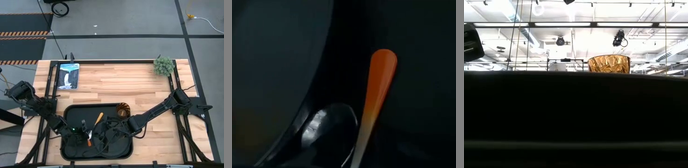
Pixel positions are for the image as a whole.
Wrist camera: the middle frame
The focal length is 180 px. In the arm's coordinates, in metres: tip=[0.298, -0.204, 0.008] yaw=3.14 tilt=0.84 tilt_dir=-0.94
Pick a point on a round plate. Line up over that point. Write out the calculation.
Round plate: pixel (249, 84)
Going straight down, the gripper lands at: (367, 135)
Offset right in the picture ~ -0.122 m
Offset up in the picture ~ 0.058 m
Picture right, in the arm's axes = (cos(yaw), sin(yaw)) = (cos(3.14), sin(3.14)) = (-1.000, 0.002)
Picture up, in the arm's axes = (-sin(yaw), cos(yaw)) = (-0.002, -1.000)
Move = offset right * picture right + offset up * picture up = -0.122 * (-1.000, 0.002) + 0.058 * (-0.002, -1.000) = (0.122, -0.058) m
New position = tip + move = (0.298, -0.204) + (0.122, -0.058) = (0.420, -0.262) m
Length of the move = sqrt(0.122**2 + (-0.058)**2) = 0.135 m
Lined up to begin with (within 0.02 m)? 0.135 >= 0.02, so no
